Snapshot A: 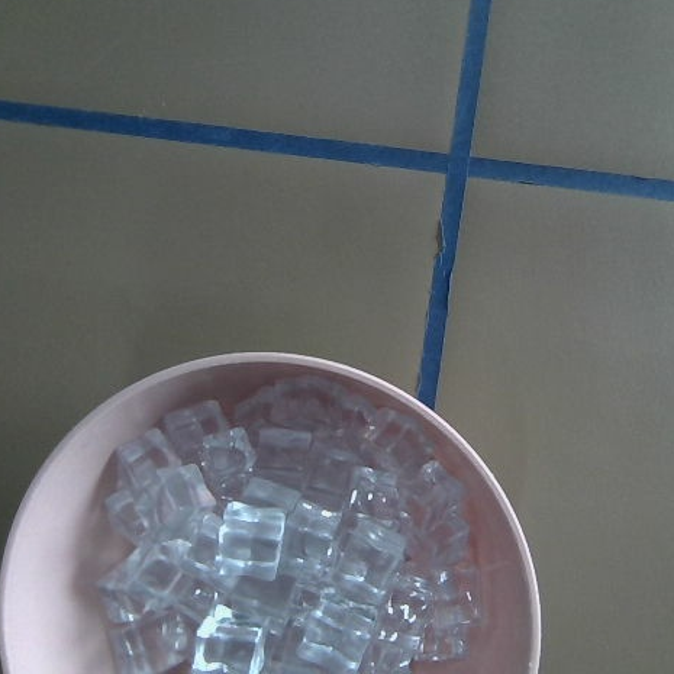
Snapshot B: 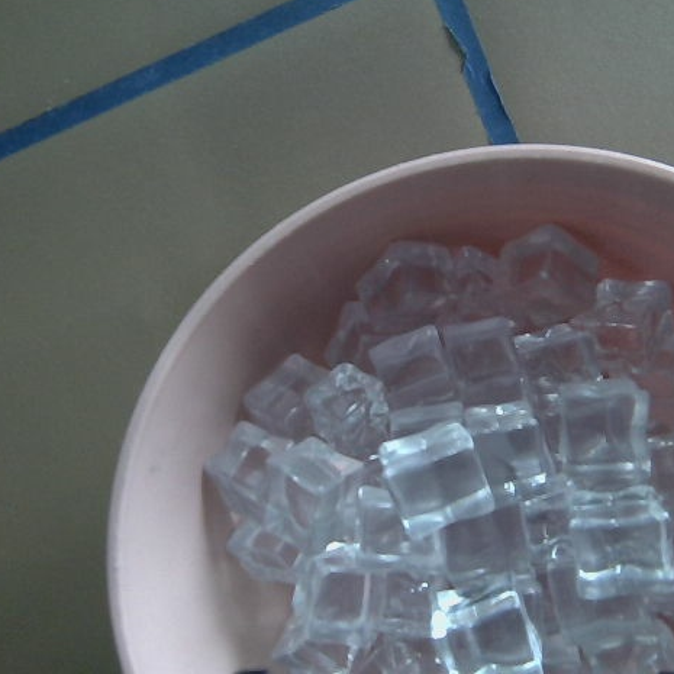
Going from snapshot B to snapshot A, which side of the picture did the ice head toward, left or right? Left.
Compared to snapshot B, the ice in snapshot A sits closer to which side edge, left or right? Left.
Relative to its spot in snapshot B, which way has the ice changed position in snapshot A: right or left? Left.
